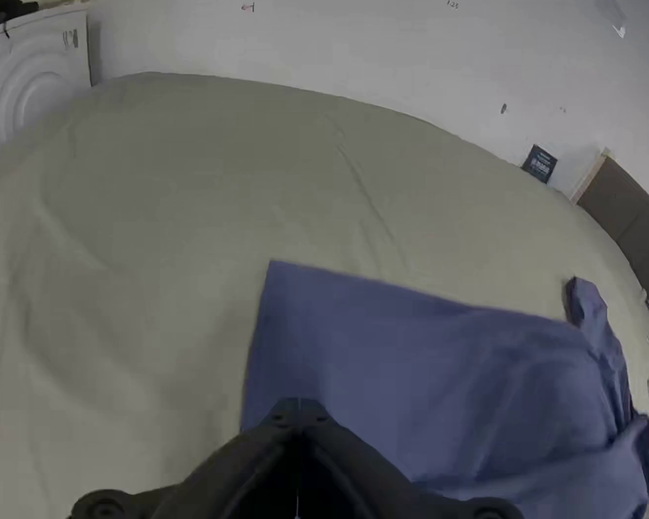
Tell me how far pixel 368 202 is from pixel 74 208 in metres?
0.368

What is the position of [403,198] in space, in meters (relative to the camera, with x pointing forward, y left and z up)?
(0.394, -0.115, 0.090)

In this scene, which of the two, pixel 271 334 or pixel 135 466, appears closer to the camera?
pixel 135 466

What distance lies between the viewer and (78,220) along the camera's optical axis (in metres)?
0.224

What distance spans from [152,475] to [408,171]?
1.730 ft

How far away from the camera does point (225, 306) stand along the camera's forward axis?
8.15 inches

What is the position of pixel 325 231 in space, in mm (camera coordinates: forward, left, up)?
(296, -1, 30)

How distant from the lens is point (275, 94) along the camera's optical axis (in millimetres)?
682

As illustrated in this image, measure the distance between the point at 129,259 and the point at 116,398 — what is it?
0.127 m

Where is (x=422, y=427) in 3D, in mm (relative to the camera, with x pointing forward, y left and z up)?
(181, -79, -127)

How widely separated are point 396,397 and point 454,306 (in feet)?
0.406

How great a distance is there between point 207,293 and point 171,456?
12.8cm

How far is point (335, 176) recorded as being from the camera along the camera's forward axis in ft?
1.269

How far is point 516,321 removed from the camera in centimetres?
27.8

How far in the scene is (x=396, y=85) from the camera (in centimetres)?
85.6

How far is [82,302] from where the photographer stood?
17.1cm

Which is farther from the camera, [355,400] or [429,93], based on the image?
[429,93]

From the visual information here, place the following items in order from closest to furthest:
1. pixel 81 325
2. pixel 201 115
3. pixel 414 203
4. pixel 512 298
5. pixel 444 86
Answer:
pixel 81 325, pixel 512 298, pixel 414 203, pixel 201 115, pixel 444 86

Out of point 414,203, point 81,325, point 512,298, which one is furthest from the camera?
point 414,203

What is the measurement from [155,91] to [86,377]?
2.465ft

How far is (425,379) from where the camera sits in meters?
0.206

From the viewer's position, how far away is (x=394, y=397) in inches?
7.52

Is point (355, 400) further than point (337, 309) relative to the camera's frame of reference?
No
